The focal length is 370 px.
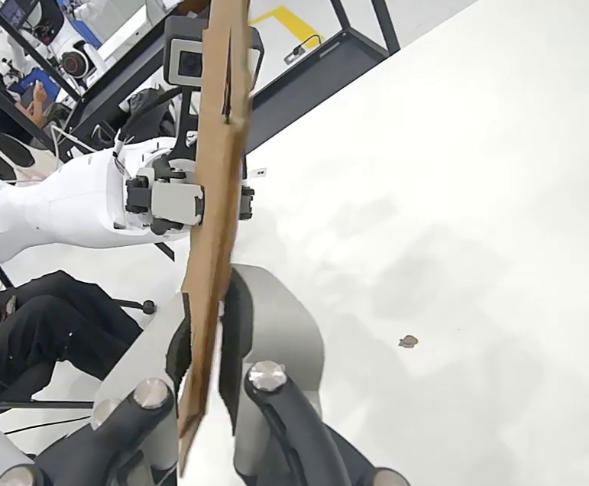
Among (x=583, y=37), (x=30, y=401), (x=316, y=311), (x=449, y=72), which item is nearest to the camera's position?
(x=316, y=311)

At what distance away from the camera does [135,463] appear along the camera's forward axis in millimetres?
69

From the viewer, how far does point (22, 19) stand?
145.5 cm

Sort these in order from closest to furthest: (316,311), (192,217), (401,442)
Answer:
(192,217) → (401,442) → (316,311)

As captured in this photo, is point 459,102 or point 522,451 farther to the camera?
point 459,102

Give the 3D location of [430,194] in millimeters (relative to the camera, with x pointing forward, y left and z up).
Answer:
(394, -130, 44)

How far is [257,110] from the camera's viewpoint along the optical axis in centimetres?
110.8

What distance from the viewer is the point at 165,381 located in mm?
84

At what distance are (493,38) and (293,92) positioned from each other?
65.8 cm

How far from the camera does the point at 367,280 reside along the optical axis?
0.366 meters

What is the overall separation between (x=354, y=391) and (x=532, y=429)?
11.6 centimetres

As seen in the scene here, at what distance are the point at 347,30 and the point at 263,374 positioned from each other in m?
1.255

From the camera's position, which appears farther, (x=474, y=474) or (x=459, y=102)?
(x=459, y=102)

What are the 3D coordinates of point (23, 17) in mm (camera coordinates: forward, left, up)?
(1458, 1175, 1004)

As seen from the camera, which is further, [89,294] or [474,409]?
[89,294]

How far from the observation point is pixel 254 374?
7.8 cm

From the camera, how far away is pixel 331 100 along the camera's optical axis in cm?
57.9

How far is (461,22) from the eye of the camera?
538mm

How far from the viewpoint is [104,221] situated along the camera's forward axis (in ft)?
1.195

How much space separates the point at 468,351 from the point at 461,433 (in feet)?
0.194

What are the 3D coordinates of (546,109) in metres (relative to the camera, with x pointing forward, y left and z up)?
(0.391, -0.233, 0.122)

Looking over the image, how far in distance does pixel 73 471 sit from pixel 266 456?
0.038m

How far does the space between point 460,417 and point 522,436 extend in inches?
1.42
